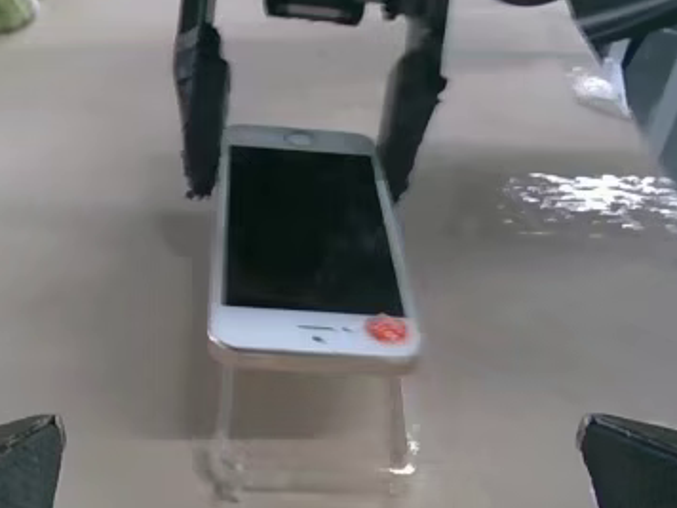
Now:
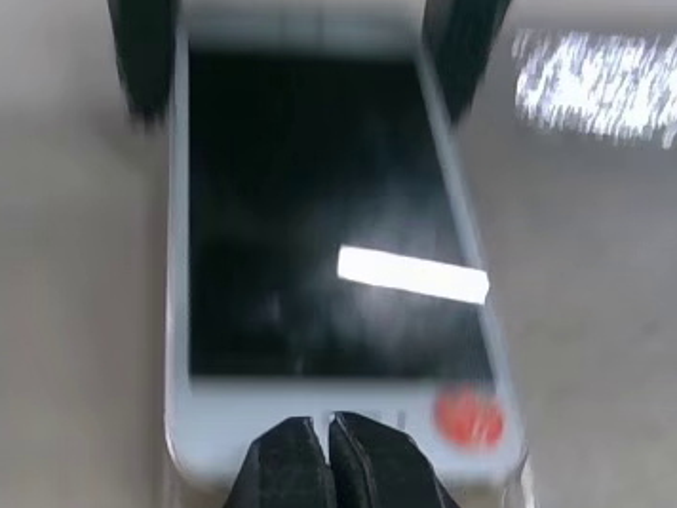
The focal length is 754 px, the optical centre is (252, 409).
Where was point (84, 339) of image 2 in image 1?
[168, 332]
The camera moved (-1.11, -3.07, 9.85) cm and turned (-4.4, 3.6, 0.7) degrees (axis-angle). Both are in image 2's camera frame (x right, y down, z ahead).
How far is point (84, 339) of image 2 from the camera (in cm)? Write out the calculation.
Match in image 1: (168, 332)
Lens distortion: small
Without the rotation = (168, 332) rotated by (4.4, -3.6, -0.7) degrees = (117, 273)
Shift in y = 273 - 339 = -66 px
Pixels from centre = 273 - 409 = -136 px
Depth = (focal length · move down - pixels from centre · move ahead) / shift = (754 · (-3.07) - (-136) · 9.85) / (-66) = (-2314.78 - (-1339.6)) / (-66) = -975.18 / (-66) = 14.8 cm
